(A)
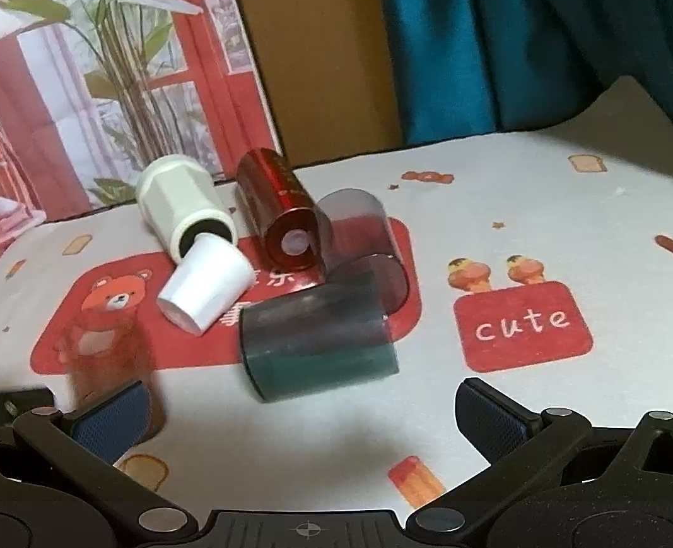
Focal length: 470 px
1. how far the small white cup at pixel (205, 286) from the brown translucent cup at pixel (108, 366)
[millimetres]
118 mm
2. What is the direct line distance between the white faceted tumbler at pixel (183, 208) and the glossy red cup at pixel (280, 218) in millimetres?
100 mm
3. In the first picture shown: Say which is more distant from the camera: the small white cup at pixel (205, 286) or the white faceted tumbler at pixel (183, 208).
the white faceted tumbler
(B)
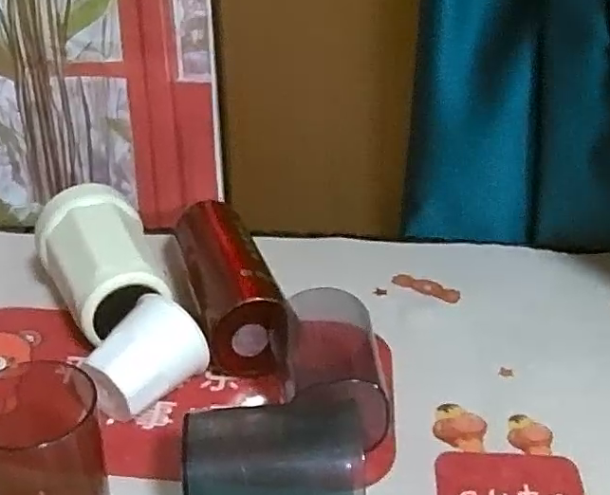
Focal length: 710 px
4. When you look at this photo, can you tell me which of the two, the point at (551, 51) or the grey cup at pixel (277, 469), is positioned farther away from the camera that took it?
the point at (551, 51)
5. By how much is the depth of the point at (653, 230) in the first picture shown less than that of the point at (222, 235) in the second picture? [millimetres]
200 mm
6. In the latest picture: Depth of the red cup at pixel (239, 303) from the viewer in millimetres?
463 mm
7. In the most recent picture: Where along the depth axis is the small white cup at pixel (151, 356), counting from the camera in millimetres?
423 mm
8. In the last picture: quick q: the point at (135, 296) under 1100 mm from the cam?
yes
